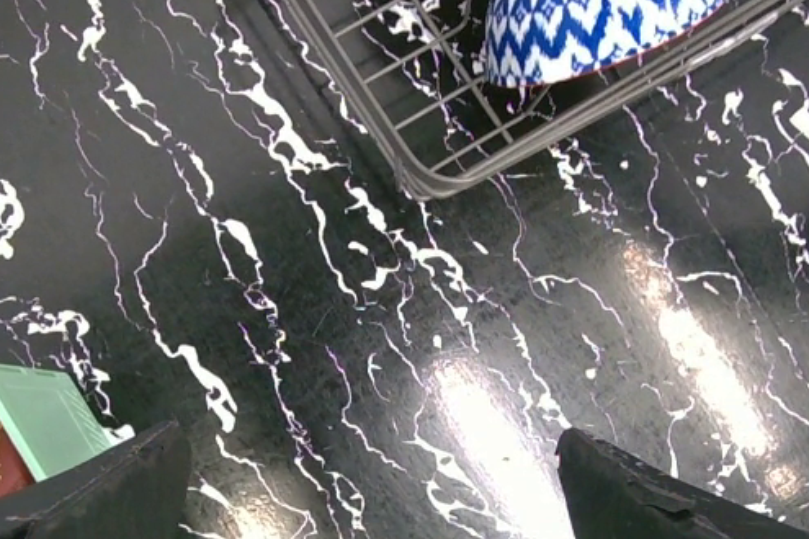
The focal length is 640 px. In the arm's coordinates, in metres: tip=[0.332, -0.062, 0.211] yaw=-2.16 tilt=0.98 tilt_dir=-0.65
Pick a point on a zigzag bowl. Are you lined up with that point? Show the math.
Zigzag bowl: at (603, 18)
Where the gripper would land, going straight down: (347, 435)
Gap right in the picture: about 0.102 m
Gap up in the picture: about 0.177 m
Picture right, in the arm's axes = (cos(yaw), sin(yaw)) = (cos(-2.16), sin(-2.16)) = (-0.556, -0.831)
Picture up, in the arm's axes = (-sin(yaw), cos(yaw)) = (0.831, -0.556)
Move = gap right * picture right + gap up * picture up = 0.102 * (-0.556, -0.831) + 0.177 * (0.831, -0.556) = (0.090, -0.183) m
New position = tip + move = (0.332, -0.062) + (0.090, -0.183) = (0.422, -0.245) m
Length of the move = sqrt(0.090^2 + (-0.183)^2) = 0.204 m
Lined up (within 0.02 m)? 0.204 >= 0.02, so no
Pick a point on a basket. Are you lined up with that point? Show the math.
Basket: at (40, 418)
Where the gripper would land, going straight down: (347, 435)
Gap right in the picture: about -0.134 m
Gap up in the picture: about 0.006 m
Picture right, in the arm's axes = (cos(yaw), sin(yaw)) = (cos(-2.16), sin(-2.16)) = (-0.556, -0.831)
Picture up, in the arm's axes = (-sin(yaw), cos(yaw)) = (0.831, -0.556)
Move = gap right * picture right + gap up * picture up = -0.134 * (-0.556, -0.831) + 0.006 * (0.831, -0.556) = (0.079, 0.108) m
New position = tip + move = (0.332, -0.062) + (0.079, 0.108) = (0.411, 0.046) m
Length of the move = sqrt(0.079^2 + 0.108^2) = 0.134 m
Lined up (within 0.02 m)? 0.134 >= 0.02, so no
